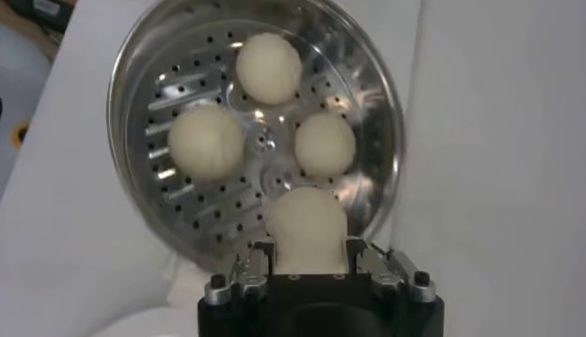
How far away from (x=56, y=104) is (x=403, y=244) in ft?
1.909

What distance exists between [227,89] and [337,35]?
14.1 cm

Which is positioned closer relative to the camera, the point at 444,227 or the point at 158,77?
the point at 158,77

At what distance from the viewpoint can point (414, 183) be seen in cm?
58.9

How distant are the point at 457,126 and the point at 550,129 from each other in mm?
136

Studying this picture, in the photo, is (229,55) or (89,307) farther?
(89,307)

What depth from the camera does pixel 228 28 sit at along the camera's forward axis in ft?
1.161

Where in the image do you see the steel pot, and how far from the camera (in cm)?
(367, 85), 37.5 cm

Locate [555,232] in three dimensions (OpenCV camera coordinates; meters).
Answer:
(0.406, 0.098, 0.473)

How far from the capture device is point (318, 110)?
38.9cm

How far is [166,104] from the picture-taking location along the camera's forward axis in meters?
0.319

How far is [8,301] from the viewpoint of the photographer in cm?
37.4

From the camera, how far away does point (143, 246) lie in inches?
17.10

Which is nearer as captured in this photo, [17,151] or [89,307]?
[89,307]

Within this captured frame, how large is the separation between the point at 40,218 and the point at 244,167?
0.916 ft

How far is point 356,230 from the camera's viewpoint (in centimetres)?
33.7

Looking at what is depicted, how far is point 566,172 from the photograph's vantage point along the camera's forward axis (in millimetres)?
482

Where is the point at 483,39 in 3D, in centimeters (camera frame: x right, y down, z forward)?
(35.1, -23.8, 56.8)
